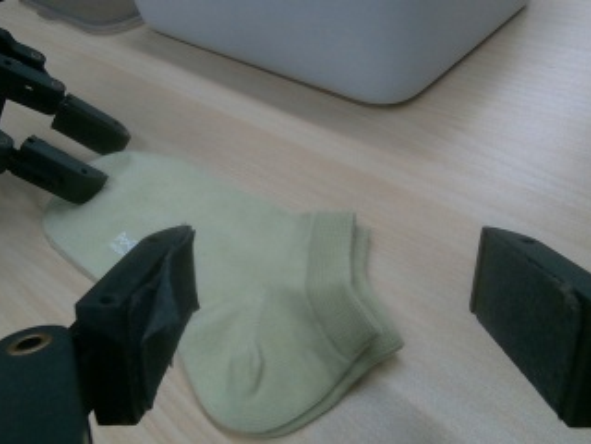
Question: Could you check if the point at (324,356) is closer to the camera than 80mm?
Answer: no

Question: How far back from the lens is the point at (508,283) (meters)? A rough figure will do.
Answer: around 0.09m

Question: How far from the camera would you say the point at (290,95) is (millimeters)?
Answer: around 279mm

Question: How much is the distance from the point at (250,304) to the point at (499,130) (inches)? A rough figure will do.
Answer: around 7in

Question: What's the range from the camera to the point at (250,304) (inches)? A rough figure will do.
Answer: around 7in

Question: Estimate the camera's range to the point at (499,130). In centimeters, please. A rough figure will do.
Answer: around 23cm

